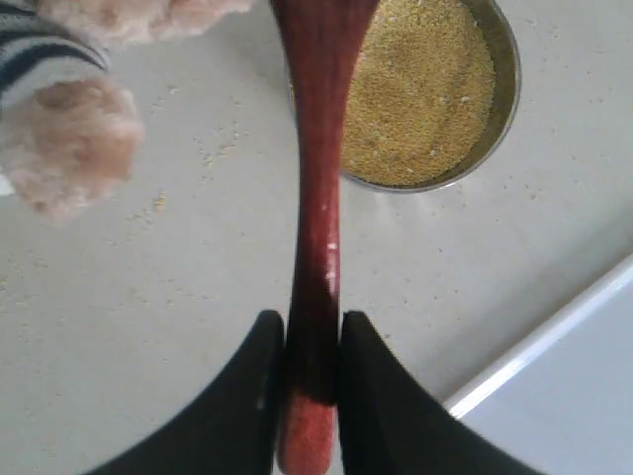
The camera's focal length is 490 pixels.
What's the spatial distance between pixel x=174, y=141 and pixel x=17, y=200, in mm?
112 mm
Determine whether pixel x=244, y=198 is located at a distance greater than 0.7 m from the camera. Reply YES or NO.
NO
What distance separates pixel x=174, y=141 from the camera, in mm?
338 mm
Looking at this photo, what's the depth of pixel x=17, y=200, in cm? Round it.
33 cm
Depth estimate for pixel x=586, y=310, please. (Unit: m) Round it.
0.34 m
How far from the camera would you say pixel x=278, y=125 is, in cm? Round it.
34 cm
